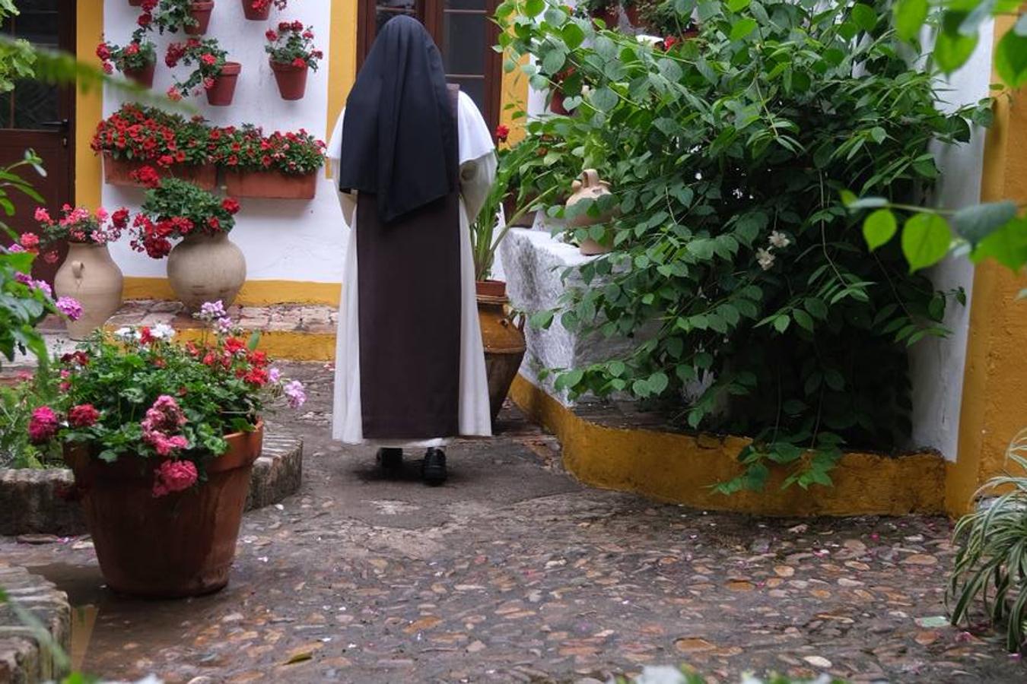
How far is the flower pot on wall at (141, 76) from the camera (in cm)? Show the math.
Opposite edges: (123, 74), (154, 74)
Actual size ≈ 19.0 cm
Apparent size = 154 − 123 = 31 px
Focal length ≈ 1470 px
Distance from the camera = focal length × actual size / apparent size = 1470 × 19.0 / 31 = 901.0 cm
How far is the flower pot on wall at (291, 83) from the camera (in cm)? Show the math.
Opposite edges: (289, 63), (289, 101)
Actual size ≈ 22.9 cm
Apparent size = 101 − 63 = 38 px
Distance from the camera = focal length × actual size / apparent size = 1470 × 22.9 / 38 = 885.9 cm
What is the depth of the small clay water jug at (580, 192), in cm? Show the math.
Opposite edges: (589, 168), (585, 255)
Actual size ≈ 37.0 cm
Apparent size = √((589 − 585)² + (255 − 168)²) = 87 px
Distance from the camera = focal length × actual size / apparent size = 1470 × 37.0 / 87 = 625.2 cm
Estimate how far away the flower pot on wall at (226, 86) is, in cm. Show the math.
Opposite edges: (228, 61), (216, 106)
Actual size ≈ 28.4 cm
Apparent size = √((228 − 216)² + (106 − 61)²) = 47 px
Distance from the camera = focal length × actual size / apparent size = 1470 × 28.4 / 47 = 888.3 cm
